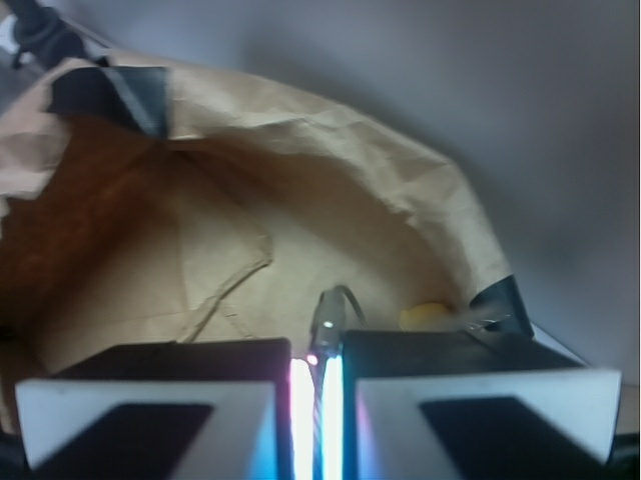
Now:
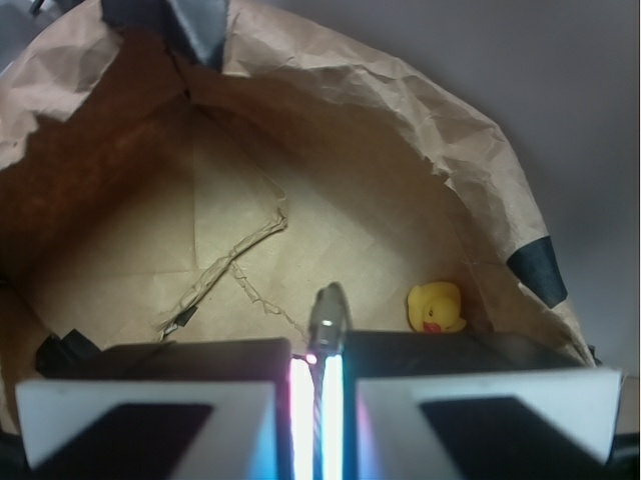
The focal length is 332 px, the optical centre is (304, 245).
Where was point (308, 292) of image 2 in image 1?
[298, 324]
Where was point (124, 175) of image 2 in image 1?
[113, 224]
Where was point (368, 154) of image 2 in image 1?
[342, 186]
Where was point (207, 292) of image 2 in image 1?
[199, 332]
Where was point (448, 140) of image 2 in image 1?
[406, 178]
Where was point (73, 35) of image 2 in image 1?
[27, 123]
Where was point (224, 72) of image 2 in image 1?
[173, 137]
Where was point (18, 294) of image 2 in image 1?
[24, 345]
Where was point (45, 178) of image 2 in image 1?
[37, 236]
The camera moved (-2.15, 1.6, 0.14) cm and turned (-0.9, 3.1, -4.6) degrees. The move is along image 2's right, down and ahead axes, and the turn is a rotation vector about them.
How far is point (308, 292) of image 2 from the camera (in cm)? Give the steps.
Match in image 1: (298, 324)
Lens distortion: small
Without the rotation = (298, 324) rotated by (0.9, -3.1, 4.6) degrees = (274, 317)
Parallax in x = 274 - 308 = -34 px
Pixels from centre = 274 - 304 = -30 px
Depth = (focal length × move right - pixels from centre × move ahead) / parallax = (332 × (-2.15) - (-30) × 0.14) / (-34) = (-713.8 - (-4.2)) / (-34) = -709.6 / (-34) = 20.9 cm
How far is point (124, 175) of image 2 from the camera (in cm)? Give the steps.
Match in image 1: (113, 224)
Lens distortion: small
Without the rotation = (113, 224) rotated by (0.9, -3.1, 4.6) degrees = (91, 201)
Parallax in x = 91 - 124 = -33 px
Pixels from centre = 91 - 304 = -213 px
Depth = (focal length × move right - pixels from centre × move ahead) / parallax = (332 × (-2.15) - (-213) × 0.14) / (-33) = (-713.8 - (-29.82)) / (-33) = -683.98 / (-33) = 20.7 cm
